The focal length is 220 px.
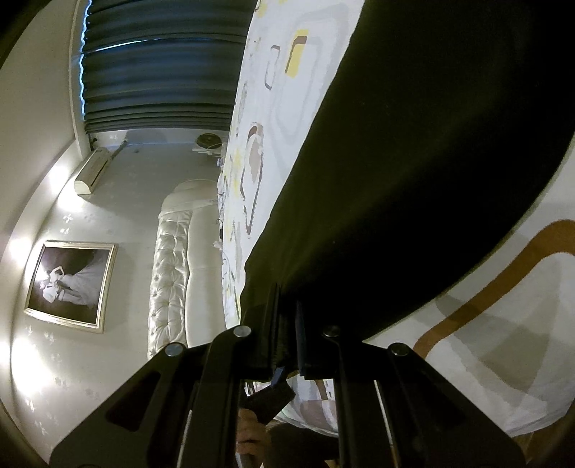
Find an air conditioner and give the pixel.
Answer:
(91, 176)

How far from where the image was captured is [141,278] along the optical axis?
156.4 centimetres

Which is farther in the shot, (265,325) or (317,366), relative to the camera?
(265,325)

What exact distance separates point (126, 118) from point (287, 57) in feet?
11.017

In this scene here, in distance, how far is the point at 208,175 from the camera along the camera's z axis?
2.487m

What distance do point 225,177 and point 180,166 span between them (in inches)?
57.12

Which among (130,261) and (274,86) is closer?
(274,86)

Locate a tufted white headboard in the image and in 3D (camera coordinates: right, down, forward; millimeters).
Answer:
(172, 273), at (-833, 300, 1433)

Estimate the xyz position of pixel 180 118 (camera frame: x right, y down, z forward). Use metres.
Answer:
(-1.535, -1.635, 2.603)

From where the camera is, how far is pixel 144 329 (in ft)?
4.310

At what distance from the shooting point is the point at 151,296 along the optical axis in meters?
1.347

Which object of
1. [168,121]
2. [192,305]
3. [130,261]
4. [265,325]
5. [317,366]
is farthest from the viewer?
[168,121]

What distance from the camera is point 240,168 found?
656 millimetres

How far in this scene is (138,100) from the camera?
84.92 inches

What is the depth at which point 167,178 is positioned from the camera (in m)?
2.363

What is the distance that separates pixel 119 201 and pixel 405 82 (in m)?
2.797

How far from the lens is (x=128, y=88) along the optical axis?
1946 millimetres

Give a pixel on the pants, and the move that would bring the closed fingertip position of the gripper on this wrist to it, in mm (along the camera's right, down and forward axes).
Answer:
(413, 162), offset (52, -66, -50)

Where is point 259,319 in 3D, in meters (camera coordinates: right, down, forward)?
(-0.013, 0.039, 0.093)

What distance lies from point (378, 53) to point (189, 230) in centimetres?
176.3
